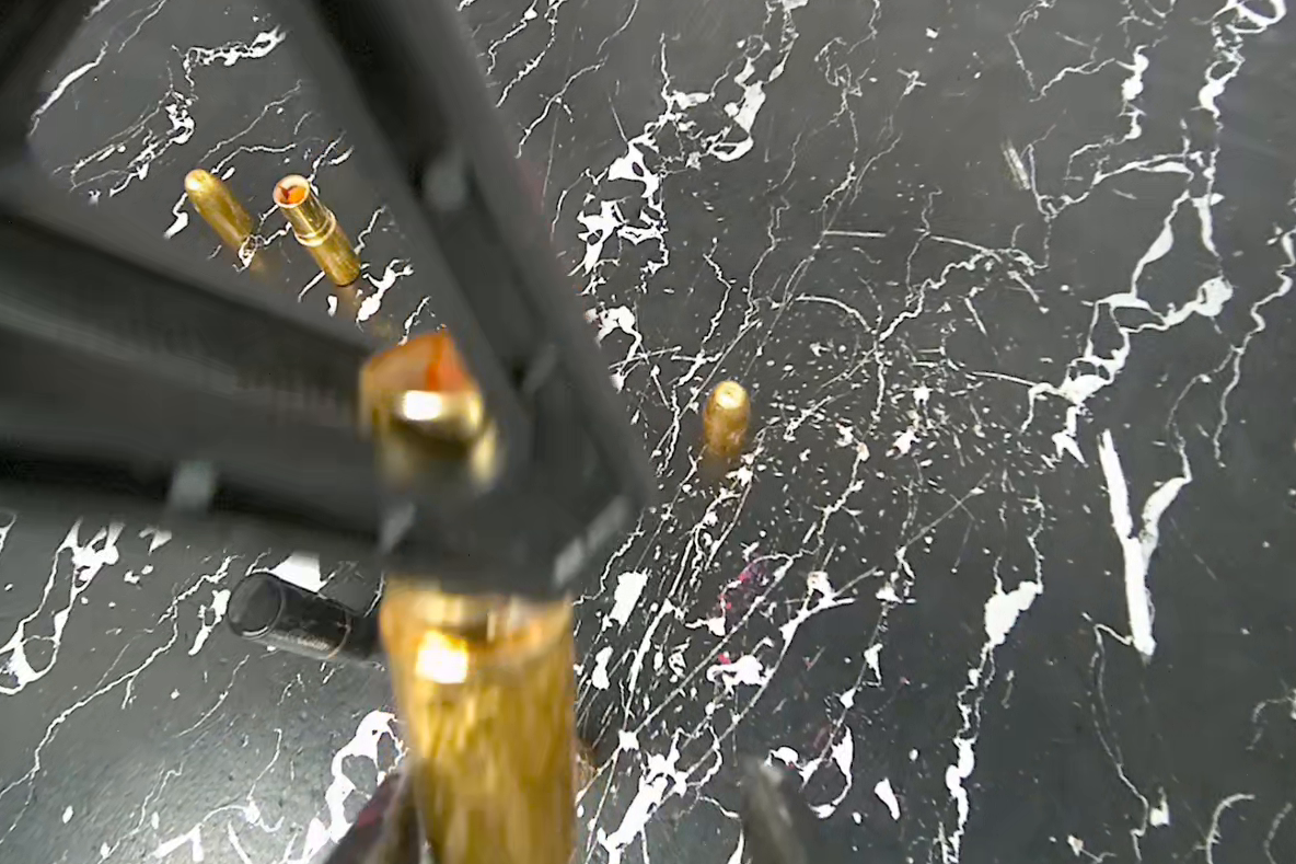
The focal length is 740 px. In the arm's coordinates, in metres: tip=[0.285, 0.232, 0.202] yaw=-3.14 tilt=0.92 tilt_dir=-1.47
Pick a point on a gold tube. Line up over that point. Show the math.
Gold tube: pixel (314, 223)
Where the gripper would land: (590, 808)
Offset right in the image ≈ -0.144 m
Offset up in the image ≈ 0.209 m
Image right, in the arm's axes = (cos(yaw), sin(yaw)) = (cos(-3.14), sin(-3.14)) = (-1.000, -0.002)
Image up, in the arm's axes = (-sin(yaw), cos(yaw)) = (0.002, -1.000)
Move = offset right × image right + offset up × image up = -0.144 × (-1.000, -0.002) + 0.209 × (0.002, -1.000) = (0.144, -0.209) m
Goal = tip + move = (0.285, 0.232) + (0.144, -0.209) = (0.429, 0.023) m
Length of the move = √(0.144² + (-0.209)²) = 0.254 m
Already lined up (within 0.02 m)? 0.254 ≥ 0.02, so no
